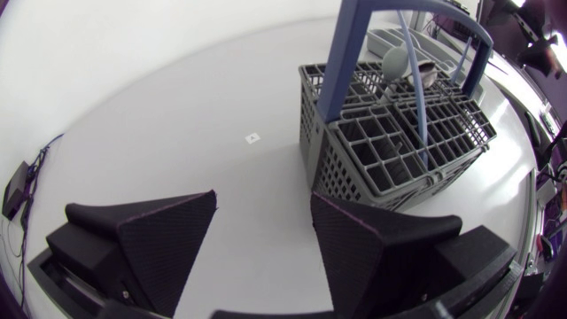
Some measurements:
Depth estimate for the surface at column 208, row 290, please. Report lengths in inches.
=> 6.5 in
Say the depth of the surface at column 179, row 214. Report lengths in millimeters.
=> 70 mm
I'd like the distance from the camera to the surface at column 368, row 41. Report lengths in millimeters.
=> 443 mm
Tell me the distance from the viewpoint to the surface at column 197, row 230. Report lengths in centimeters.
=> 8.4 cm
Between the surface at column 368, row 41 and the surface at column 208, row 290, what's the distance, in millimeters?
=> 604 mm
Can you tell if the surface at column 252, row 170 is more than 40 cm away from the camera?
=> no
